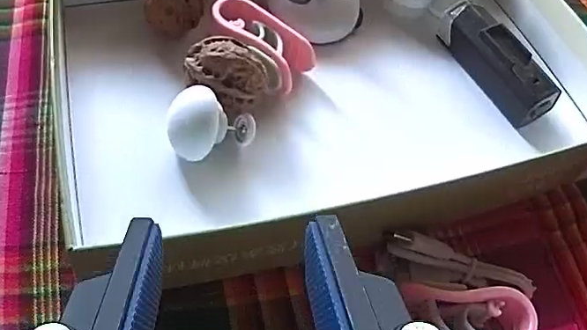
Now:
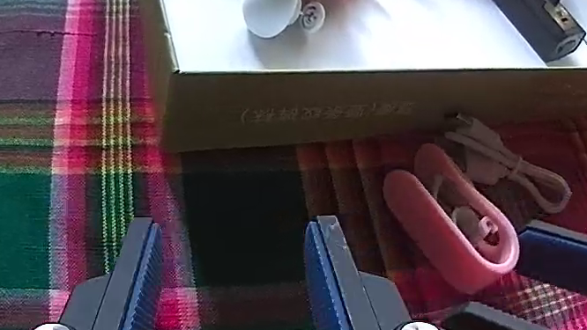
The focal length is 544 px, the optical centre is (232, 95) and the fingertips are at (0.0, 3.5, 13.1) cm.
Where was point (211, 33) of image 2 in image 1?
[133, 166]
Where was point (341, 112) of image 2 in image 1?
[260, 252]
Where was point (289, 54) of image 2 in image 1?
[221, 172]
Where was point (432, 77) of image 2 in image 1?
[355, 209]
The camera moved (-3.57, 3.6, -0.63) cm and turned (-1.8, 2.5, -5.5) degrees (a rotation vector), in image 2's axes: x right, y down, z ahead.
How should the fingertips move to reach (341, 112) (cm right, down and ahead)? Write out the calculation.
In image 1: (260, 252)
Lens distortion: small
With the camera's turn undone = (260, 252) rotated by (1.8, -2.5, 5.5) degrees = (222, 234)
Shift in y = 234 − 112 = 122 px
Pixels from centre = 234 − 95 = 139 px
Depth = (focal length × move down − pixels from centre × move ahead) / shift = (544 × 3.6 − 139 × (-0.63)) / 122 = (1958.4 − (-87.57)) / 122 = 2045.97 / 122 = 16.8 cm
Right of the camera = (x − centre x) × depth / focal length = (341 − 232) × 16.8 / 544 = 3.4 cm
Down from the camera = (y − centre y) × depth / focal length = (112 − 95) × 16.8 / 544 = 0.5 cm
Offset = (right, down, depth) − fingertips = (3.4, 0.5, 16.8) − (0.0, 3.5, 13.1) = (3.4, -3.0, 3.7) cm
Between the fingers? no
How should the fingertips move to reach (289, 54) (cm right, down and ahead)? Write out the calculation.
In image 1: (221, 172)
Lens distortion: small
With the camera's turn undone = (221, 172) rotated by (1.8, -2.5, 5.5) degrees = (191, 152)
Shift in x = 191 − 289 = -98 px
Pixels from centre = 191 − 232 = -41 px
Depth = (focal length × move right − pixels from centre × move ahead) / shift = (544 × (-3.57) − (-41) × (-0.63)) / (-98) = (-1942.08 − 25.83) / (-98) = -1967.91 / (-98) = 20.1 cm
Right of the camera = (x − centre x) × depth / focal length = (289 − 232) × 20.1 / 544 = 2.1 cm
Down from the camera = (y − centre y) × depth / focal length = (54 − 95) × 20.1 / 544 = -1.5 cm
Offset = (right, down, depth) − fingertips = (2.1, -1.5, 20.1) − (0.0, 3.5, 13.1) = (2.1, -5.0, 7.0) cm
Between the fingers? no
